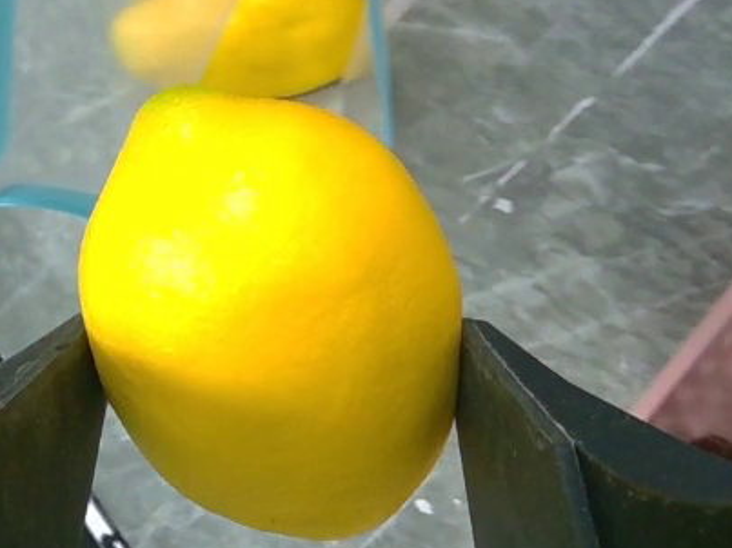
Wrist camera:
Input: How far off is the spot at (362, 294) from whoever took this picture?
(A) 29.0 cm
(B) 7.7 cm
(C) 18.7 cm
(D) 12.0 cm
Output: D
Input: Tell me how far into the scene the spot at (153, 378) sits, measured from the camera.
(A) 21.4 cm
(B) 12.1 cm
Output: B
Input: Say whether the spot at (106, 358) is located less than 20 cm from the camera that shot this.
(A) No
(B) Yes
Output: B
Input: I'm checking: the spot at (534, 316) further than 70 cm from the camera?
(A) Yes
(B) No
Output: B
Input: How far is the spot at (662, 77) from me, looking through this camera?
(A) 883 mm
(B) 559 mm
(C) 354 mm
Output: C
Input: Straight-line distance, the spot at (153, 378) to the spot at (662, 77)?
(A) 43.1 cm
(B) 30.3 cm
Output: B
